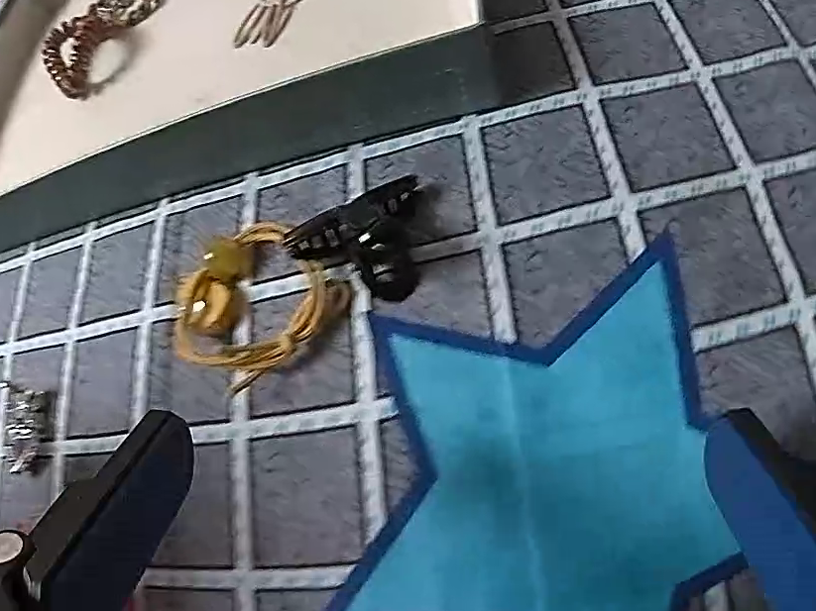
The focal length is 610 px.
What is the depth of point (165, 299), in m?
0.190
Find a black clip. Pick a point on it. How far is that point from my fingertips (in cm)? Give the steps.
Where the fingertips would meet: pixel (451, 411), depth ≈ 12.9 cm
Black clip: pixel (366, 231), depth ≈ 16.6 cm
Ahead = object depth − fingertip depth = 16.6 − 12.9 = 3.7 cm
Right of the fingertips ≈ -2.3 cm
Down from the fingertips ≈ -4.0 cm
Distance = √(ahead² + right² + down²) = √(3.7² + (-2.3)² + (-4.0)²) = 5.9 cm
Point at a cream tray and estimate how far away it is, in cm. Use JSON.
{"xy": [223, 105], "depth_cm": 17.5}
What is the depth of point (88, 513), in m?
0.071
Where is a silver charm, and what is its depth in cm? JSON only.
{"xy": [25, 405], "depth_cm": 18.4}
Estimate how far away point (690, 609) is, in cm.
11.4
